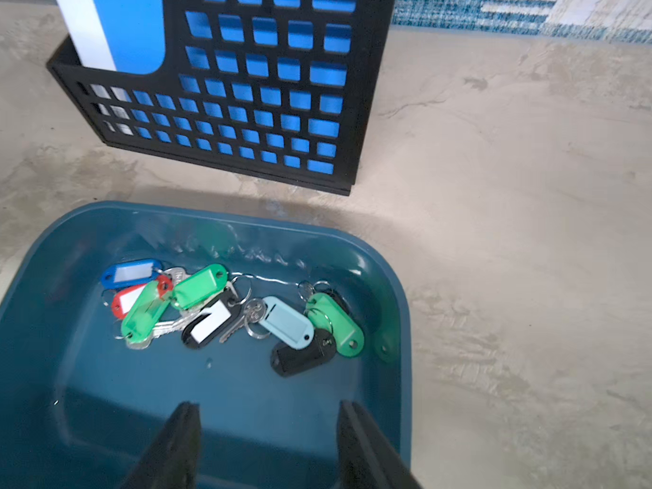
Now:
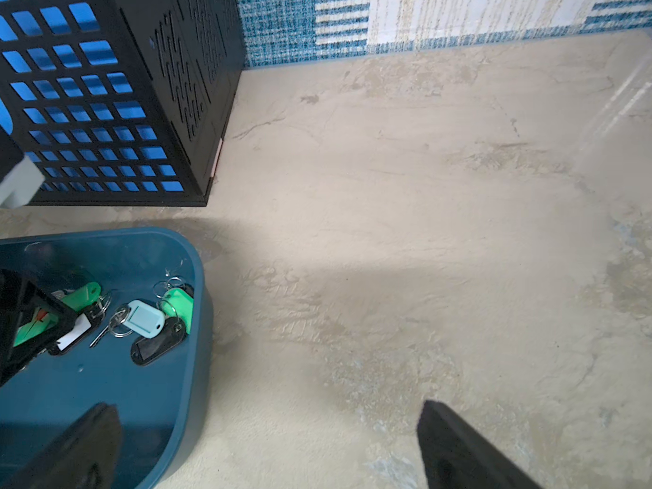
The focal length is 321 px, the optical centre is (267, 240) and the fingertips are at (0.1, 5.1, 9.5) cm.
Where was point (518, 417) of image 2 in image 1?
out of view
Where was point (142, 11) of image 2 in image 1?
out of view
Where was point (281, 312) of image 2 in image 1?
[448, 348]
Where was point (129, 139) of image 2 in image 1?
[302, 107]
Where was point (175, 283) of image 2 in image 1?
[320, 287]
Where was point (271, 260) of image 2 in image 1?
[433, 281]
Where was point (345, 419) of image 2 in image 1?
out of view
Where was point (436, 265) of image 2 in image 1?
[647, 332]
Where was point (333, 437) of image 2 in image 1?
out of view
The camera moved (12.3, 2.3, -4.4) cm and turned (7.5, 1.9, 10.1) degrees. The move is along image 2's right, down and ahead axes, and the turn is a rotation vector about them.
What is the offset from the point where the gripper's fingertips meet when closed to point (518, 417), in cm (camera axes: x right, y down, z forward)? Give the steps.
Same point in image 1: out of view, so can't triangulate
Depth by eye ≈ 20.8 cm
Right of the camera ≈ 16.3 cm
Down from the camera ≈ 10.7 cm
Offset = (right, down, depth) - fingertips = (16.3, 10.7, 20.8) - (0.1, 5.1, 9.5) = (16.2, 5.6, 11.3) cm
If I closed now, would that point be between the fingertips? no
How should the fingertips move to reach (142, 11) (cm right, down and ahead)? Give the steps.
Same point in image 1: out of view, so can't triangulate
Depth by eye ≈ 21.7 cm
Right of the camera ≈ -8.4 cm
Down from the camera ≈ -14.4 cm
Offset = (right, down, depth) - fingertips = (-8.4, -14.4, 21.7) - (0.1, 5.1, 9.5) = (-8.5, -19.5, 12.2) cm
If I closed now, would that point be between the fingertips? no
